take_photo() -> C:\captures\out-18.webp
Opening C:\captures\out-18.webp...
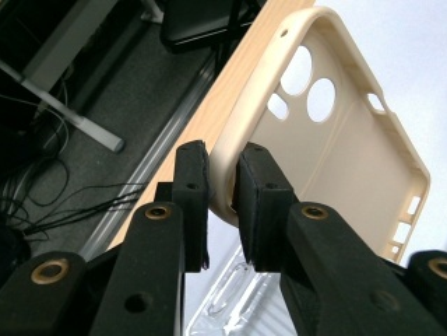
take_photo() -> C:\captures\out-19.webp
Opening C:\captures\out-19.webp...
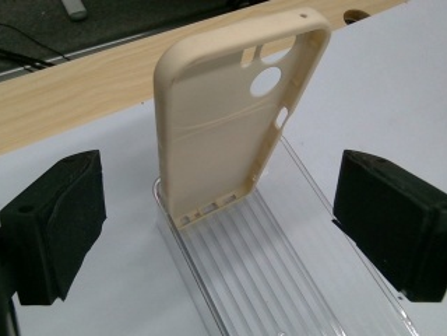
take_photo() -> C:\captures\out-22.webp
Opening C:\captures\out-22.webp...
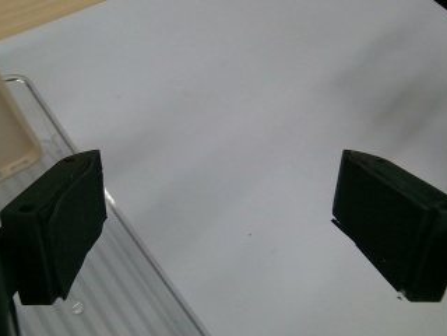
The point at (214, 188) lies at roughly 256 mm from the camera.
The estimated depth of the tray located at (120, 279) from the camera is 207 mm.
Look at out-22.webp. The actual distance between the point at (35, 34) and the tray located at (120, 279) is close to 241 mm.
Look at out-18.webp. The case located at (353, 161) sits 183 mm from the camera.
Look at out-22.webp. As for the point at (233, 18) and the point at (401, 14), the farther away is the point at (401, 14).
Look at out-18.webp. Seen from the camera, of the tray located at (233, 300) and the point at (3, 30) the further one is the point at (3, 30).
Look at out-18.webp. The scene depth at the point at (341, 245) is 65 mm.
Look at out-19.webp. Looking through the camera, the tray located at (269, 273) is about 247 mm away.
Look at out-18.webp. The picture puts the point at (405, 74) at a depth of 353 mm.
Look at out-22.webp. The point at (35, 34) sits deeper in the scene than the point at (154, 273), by 60 mm.
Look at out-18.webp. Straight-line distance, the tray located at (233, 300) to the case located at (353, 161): 207 mm.
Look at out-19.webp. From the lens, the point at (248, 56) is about 366 mm away.
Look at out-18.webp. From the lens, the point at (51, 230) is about 1338 mm away.
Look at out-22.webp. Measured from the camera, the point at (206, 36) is 327 mm away.
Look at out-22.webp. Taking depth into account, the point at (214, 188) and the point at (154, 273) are 83 mm apart.
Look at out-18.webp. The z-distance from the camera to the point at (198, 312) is 327 mm.
